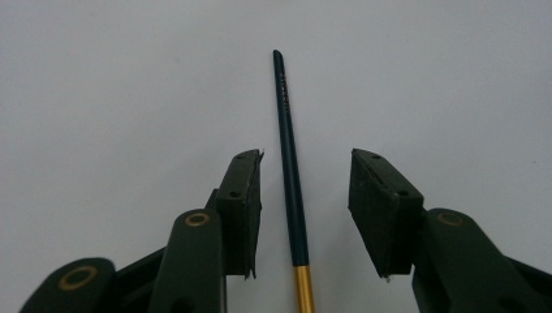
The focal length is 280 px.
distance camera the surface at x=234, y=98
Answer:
152 mm
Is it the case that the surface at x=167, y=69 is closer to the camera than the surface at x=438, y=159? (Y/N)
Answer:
N
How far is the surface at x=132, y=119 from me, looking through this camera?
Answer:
153 mm
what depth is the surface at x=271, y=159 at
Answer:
143 mm
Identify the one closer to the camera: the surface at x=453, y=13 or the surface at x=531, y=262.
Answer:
The surface at x=531, y=262
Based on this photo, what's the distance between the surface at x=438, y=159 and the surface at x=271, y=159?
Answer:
82 mm
